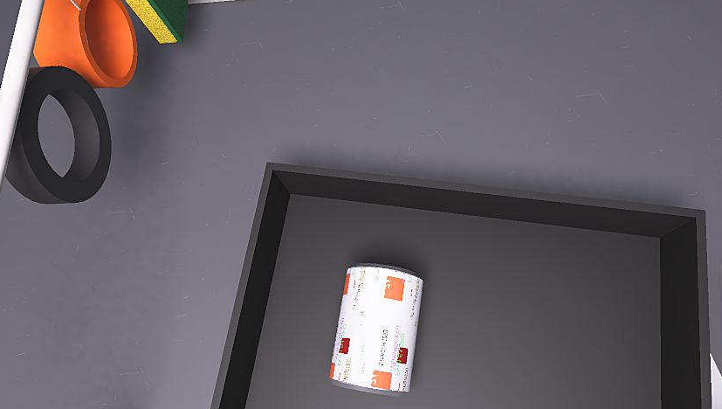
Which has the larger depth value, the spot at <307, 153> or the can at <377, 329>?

spot at <307, 153>

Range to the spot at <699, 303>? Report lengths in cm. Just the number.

42.4

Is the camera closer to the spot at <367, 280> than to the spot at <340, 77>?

Yes

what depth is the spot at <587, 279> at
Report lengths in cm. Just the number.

50.9

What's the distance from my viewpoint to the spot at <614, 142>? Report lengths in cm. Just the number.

55.3

